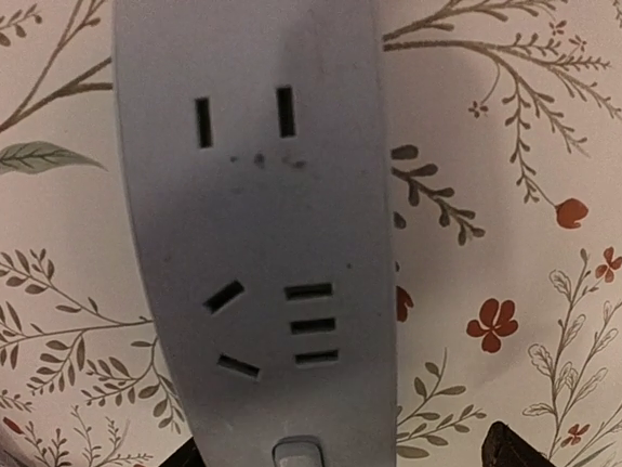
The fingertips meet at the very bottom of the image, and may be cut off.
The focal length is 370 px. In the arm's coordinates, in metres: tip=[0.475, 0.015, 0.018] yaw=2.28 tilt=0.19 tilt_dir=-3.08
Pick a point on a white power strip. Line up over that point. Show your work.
White power strip: pixel (251, 98)
Where the gripper would land: (352, 448)
Gap right in the picture ~ -0.016 m
Gap up in the picture ~ 0.085 m
Picture right, in the arm's axes = (cos(yaw), sin(yaw)) = (cos(2.28), sin(2.28)) = (-0.651, 0.759)
Picture up, in the arm's axes = (-sin(yaw), cos(yaw)) = (-0.759, -0.651)
Move = gap right * picture right + gap up * picture up = -0.016 * (-0.651, 0.759) + 0.085 * (-0.759, -0.651) = (-0.054, -0.067) m
New position = tip + move = (0.475, 0.015) + (-0.054, -0.067) = (0.421, -0.052) m
Length of the move = sqrt((-0.054)**2 + (-0.067)**2) = 0.086 m
Lined up before the move (within 0.02 m)? 0.086 >= 0.02, so no
